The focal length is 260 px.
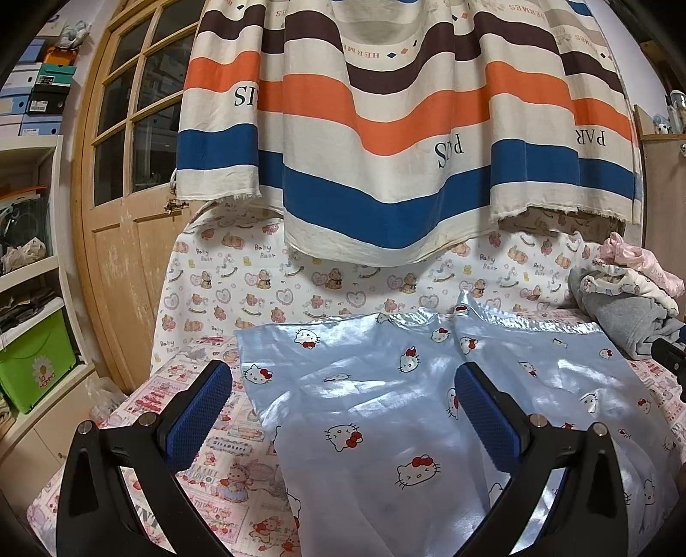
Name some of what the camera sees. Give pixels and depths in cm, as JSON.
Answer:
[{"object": "bed", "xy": [206, 462], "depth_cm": 15.7}]

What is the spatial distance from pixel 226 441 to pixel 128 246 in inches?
32.40

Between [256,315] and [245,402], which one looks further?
[256,315]

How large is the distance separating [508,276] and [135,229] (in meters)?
1.004

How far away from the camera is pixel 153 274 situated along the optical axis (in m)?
0.687

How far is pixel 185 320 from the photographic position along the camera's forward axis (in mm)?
471

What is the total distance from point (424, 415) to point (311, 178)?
0.979 feet

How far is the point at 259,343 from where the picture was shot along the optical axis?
0.957ft

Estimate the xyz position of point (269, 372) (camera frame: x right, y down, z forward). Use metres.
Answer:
(-0.078, 0.094, 0.266)

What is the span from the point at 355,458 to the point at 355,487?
0.109 ft

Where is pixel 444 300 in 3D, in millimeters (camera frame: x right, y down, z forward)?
(182, 26, 443)

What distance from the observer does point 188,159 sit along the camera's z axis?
32.2 centimetres

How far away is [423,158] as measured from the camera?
29.4 centimetres

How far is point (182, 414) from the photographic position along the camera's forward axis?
0.066m

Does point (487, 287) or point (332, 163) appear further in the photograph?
point (487, 287)

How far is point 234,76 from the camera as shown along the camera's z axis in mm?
289

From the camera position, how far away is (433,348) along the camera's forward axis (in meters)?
0.289

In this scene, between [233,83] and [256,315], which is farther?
[256,315]
